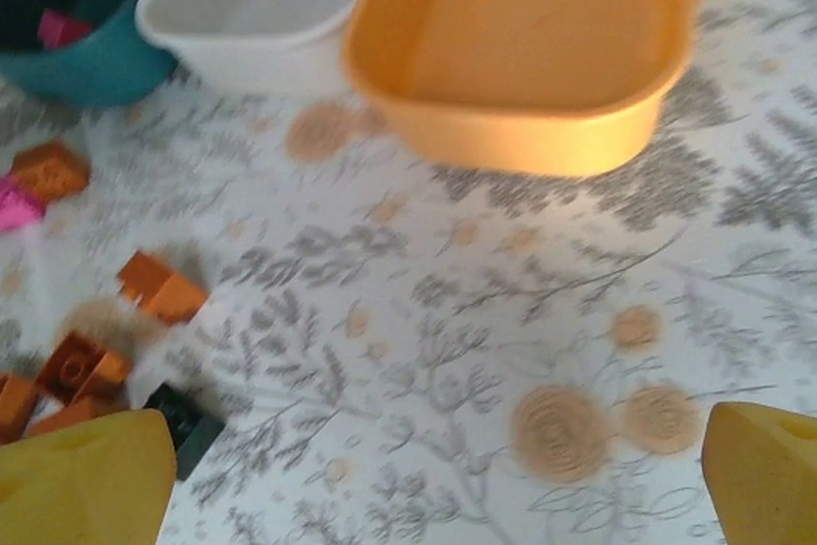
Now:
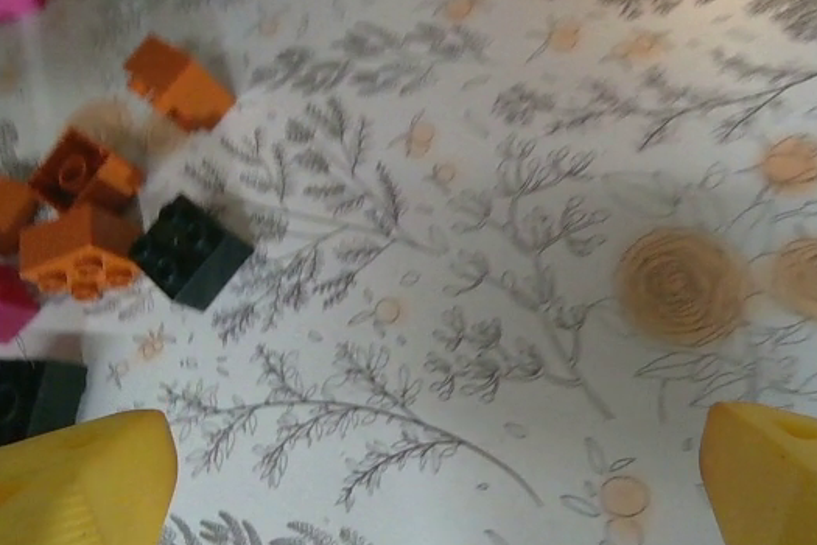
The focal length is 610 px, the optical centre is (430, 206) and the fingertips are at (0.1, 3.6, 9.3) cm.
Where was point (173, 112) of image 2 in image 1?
[158, 312]
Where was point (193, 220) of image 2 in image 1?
[176, 405]
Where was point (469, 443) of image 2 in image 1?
out of view
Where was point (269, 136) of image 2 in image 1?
[237, 325]
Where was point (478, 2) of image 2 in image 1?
[398, 207]
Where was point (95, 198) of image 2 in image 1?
[93, 391]
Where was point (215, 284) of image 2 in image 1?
[194, 457]
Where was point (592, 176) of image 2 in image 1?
[489, 347]
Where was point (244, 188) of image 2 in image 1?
[216, 371]
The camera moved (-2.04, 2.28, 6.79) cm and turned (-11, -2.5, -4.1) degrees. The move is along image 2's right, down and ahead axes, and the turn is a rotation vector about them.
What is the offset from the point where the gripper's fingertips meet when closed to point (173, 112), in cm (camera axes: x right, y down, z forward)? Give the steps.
Same point in image 1: (158, 312)
Lens distortion: small
Without the rotation = (158, 312) rotated by (11, 2.5, 4.1) degrees = (190, 175)
Disparity in y = 175 − 112 = 63 px
Pixels from centre = 175 − 206 = -31 px
Depth = (focal length × move down − pixels from centre × move ahead) ÷ disparity = (610 × 2.28 − (-31) × 6.79) ÷ 63 = (1390.8 − (-210.49)) ÷ 63 = 1601.29 ÷ 63 = 25.4 cm
Right of the camera = (x − centre x) × depth ÷ focal length = (173 − 430) × 25.4 ÷ 610 = -10.7 cm
Down from the camera = (y − centre y) × depth ÷ focal length = (112 − 206) × 25.4 ÷ 610 = -3.9 cm
From the fingertips = (right, down, depth) − fingertips = (-10.7, -3.9, 25.4) − (0.1, 3.6, 9.3) = (-10.8, -7.5, 16.1) cm
Between the fingers? no
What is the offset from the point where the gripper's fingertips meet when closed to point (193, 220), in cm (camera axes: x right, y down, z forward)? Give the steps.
Same point in image 1: (176, 405)
Lens distortion: small
Without the rotation = (176, 405) rotated by (11, 2.5, 4.1) degrees = (207, 263)
Disparity in y = 263 − 220 = 43 px
Pixels from centre = 263 − 206 = 57 px
Depth = (focal length × move down − pixels from centre × move ahead) ÷ disparity = (610 × 2.28 − 57 × 6.79) ÷ 43 = (1390.8 − 387.03) ÷ 43 = 1003.77 ÷ 43 = 23.3 cm
Right of the camera = (x − centre x) × depth ÷ focal length = (193 − 430) × 23.3 ÷ 610 = -9.1 cm
Down from the camera = (y − centre y) × depth ÷ focal length = (220 − 206) × 23.3 ÷ 610 = 0.5 cm
From the fingertips = (right, down, depth) − fingertips = (-9.1, 0.5, 23.3) − (0.1, 3.6, 9.3) = (-9.2, -3.1, 14.0) cm
Between the fingers? no
